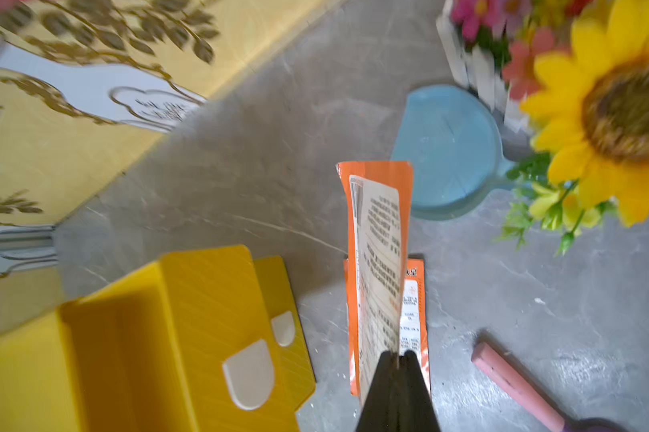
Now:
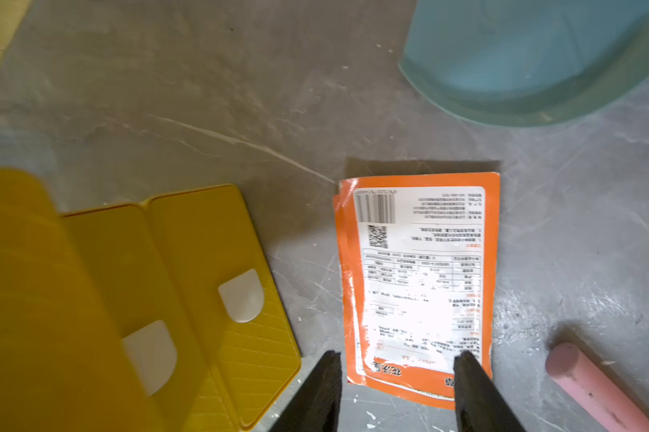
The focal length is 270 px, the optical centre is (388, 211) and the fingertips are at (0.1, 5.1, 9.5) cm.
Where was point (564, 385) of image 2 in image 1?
[479, 366]
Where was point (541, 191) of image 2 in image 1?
[456, 252]
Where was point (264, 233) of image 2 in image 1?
[296, 288]
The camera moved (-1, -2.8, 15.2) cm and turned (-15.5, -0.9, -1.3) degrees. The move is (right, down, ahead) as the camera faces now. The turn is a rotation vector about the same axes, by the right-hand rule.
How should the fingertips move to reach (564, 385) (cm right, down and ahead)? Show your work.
In image 1: (479, 366)
Lens distortion: small
Without the rotation = (479, 366) rotated by (15.5, 0.9, 1.3) degrees = (471, 282)
Shift in y = 282 − 385 = -103 px
Pixels from centre = 282 − 211 = 71 px
Depth = (focal length × move down − pixels from centre × move ahead) / shift = (270 × (-2.8) − 71 × 15.2) / (-103) = (-756 − 1079.2) / (-103) = -1835.2 / (-103) = 17.8 cm
Right of the camera ≈ 11.6 cm
Down from the camera ≈ 10.7 cm
From the fingertips = (right, down, depth) − fingertips = (11.6, 10.7, 17.8) − (0.1, 5.1, 9.5) = (11.5, 5.6, 8.3) cm
Is that point where the fingertips would close? no
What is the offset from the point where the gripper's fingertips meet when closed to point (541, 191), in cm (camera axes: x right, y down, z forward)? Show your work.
In image 1: (456, 252)
Lens distortion: small
Without the rotation = (456, 252) rotated by (15.5, 0.9, 1.3) degrees = (460, 180)
Shift in x = 460 − 541 = -81 px
Pixels from centre = 460 − 388 = 72 px
Depth = (focal length × move right − pixels from centre × move ahead) / shift = (270 × (-1) − 72 × 15.2) / (-81) = (-270 − 1094.4) / (-81) = -1364.4 / (-81) = 16.8 cm
Right of the camera = (x − centre x) × depth / focal length = (541 − 388) × 16.8 / 270 = 9.5 cm
Down from the camera = (y − centre y) × depth / focal length = (191 − 211) × 16.8 / 270 = -1.2 cm
From the fingertips = (right, down, depth) − fingertips = (9.5, -1.2, 16.8) − (0.1, 5.1, 9.5) = (9.4, -6.3, 7.3) cm
Is that point where the fingertips would close? no
